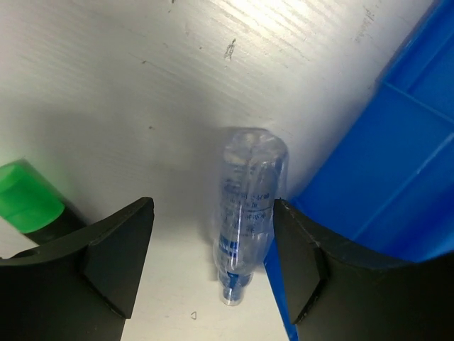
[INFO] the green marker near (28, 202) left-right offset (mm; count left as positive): 90
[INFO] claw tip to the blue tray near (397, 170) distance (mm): 89
